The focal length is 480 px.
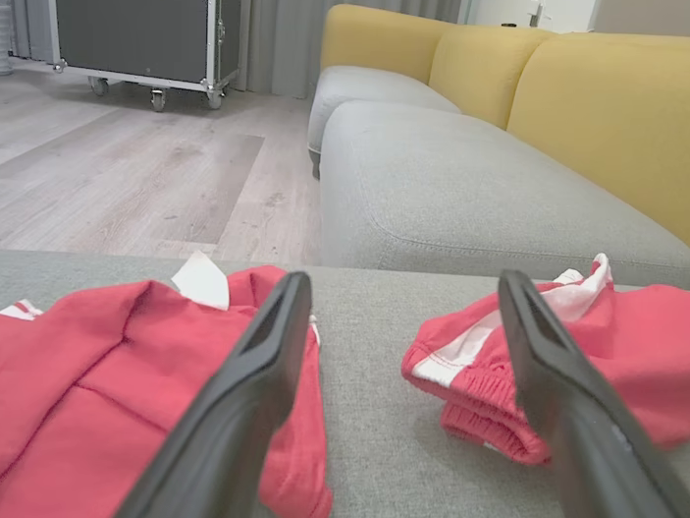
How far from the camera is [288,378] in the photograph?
0.084 m

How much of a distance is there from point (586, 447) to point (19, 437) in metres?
0.198

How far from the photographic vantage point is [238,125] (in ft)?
7.930

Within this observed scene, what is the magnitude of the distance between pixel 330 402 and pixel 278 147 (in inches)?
78.28

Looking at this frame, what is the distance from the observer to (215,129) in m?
2.318

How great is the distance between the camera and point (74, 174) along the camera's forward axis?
1562 millimetres

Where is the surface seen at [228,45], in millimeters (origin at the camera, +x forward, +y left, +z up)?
(2726, 645, 1190)

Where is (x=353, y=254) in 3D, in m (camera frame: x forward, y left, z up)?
(0.665, -0.014, 0.007)

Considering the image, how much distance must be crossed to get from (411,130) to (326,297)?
797mm

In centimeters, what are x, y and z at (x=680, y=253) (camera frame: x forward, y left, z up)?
(67.6, -51.4, 0.8)

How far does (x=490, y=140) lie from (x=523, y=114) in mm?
463

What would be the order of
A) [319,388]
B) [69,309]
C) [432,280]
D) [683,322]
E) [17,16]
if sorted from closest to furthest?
[69,309], [319,388], [683,322], [432,280], [17,16]

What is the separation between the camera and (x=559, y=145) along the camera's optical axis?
122.7cm

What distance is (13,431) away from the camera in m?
0.187

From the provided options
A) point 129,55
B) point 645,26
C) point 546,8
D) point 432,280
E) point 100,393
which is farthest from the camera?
point 129,55

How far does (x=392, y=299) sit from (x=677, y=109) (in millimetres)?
797

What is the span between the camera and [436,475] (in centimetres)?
22.2

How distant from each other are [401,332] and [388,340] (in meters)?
0.015

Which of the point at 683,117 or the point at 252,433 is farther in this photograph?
the point at 683,117

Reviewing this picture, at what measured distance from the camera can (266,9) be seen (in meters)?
3.242

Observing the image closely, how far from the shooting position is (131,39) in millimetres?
2289

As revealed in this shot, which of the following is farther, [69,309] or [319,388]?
[319,388]
